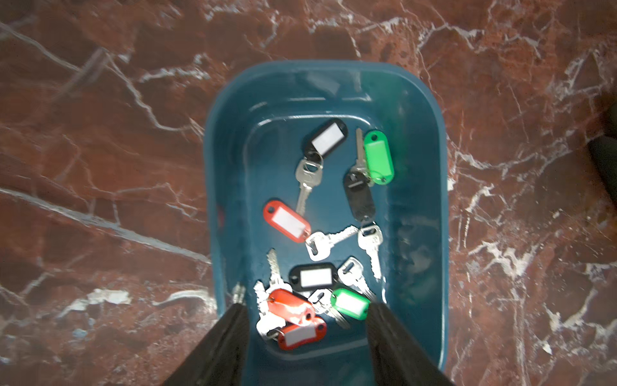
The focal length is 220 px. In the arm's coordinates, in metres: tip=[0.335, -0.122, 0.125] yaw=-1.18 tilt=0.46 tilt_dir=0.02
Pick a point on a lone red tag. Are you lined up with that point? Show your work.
Lone red tag: at (288, 224)
Where the gripper would land: (286, 244)
Error right in the picture ≈ 0.002 m
Error up in the picture ≈ 0.019 m
Picture right, in the arm's axes = (cos(yaw), sin(yaw)) = (cos(-1.18), sin(-1.18)) = (0.381, -0.925)
Picture up, in the arm's axes = (-sin(yaw), cos(yaw)) = (0.925, 0.381)
Move = error right × picture right + error up × picture up = 0.002 × (0.381, -0.925) + 0.019 × (0.925, 0.381) = (0.018, 0.005) m
Target = tip + move = (0.335, -0.122) + (0.018, 0.005) = (0.353, -0.117) m
Distance to move = √(0.018² + 0.005²) = 0.019 m
Lined up (within 0.02 m)? 0.019 < 0.02, so yes
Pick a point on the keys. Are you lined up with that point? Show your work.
Keys: at (313, 277)
Where the gripper would land: (286, 244)
Error right in the picture ≈ 0.026 m
Error up in the picture ≈ -0.030 m
Picture right, in the arm's axes = (cos(yaw), sin(yaw)) = (cos(-1.18), sin(-1.18)) = (0.381, -0.925)
Picture up, in the arm's axes = (-sin(yaw), cos(yaw)) = (0.925, 0.381)
Move = error right × picture right + error up × picture up = 0.026 × (0.381, -0.925) + (-0.030) × (0.925, 0.381) = (-0.018, -0.035) m
Target = tip + move = (0.335, -0.122) + (-0.018, -0.035) = (0.317, -0.157) m
Distance to move = √((-0.018)² + (-0.035)²) = 0.039 m
Lined up (within 0.02 m)? 0.039 ≥ 0.02, so no
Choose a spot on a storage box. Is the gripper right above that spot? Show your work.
Storage box: at (417, 187)
Where the gripper would land: (286, 244)
Error right in the picture ≈ 0.107 m
Error up in the picture ≈ 0.051 m
Picture right, in the arm's axes = (cos(yaw), sin(yaw)) = (cos(-1.18), sin(-1.18)) = (0.381, -0.925)
Picture up, in the arm's axes = (-sin(yaw), cos(yaw)) = (0.925, 0.381)
Move = error right × picture right + error up × picture up = 0.107 × (0.381, -0.925) + 0.051 × (0.925, 0.381) = (0.088, -0.080) m
Target = tip + move = (0.335, -0.122) + (0.088, -0.080) = (0.423, -0.202) m
Distance to move = √(0.088² + (-0.080)²) = 0.119 m
Lined up (within 0.02 m)? 0.119 ≥ 0.02, so no
